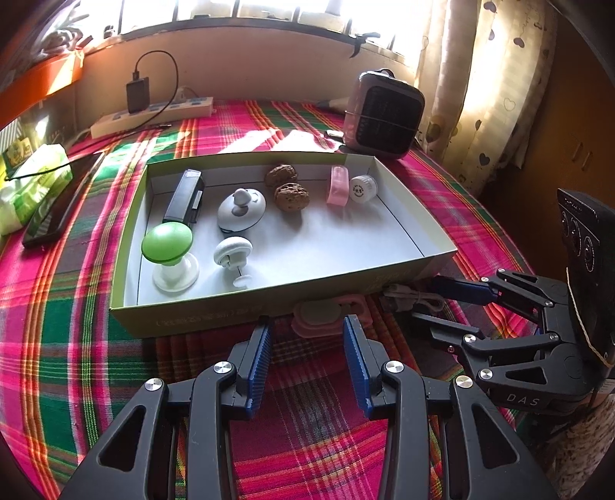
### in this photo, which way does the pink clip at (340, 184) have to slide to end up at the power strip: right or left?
left

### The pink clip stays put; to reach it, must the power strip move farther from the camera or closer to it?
closer

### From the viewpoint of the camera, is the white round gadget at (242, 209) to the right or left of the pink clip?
left

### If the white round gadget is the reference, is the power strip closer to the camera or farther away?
farther

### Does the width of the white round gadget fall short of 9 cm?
yes

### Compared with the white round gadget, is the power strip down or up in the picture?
up

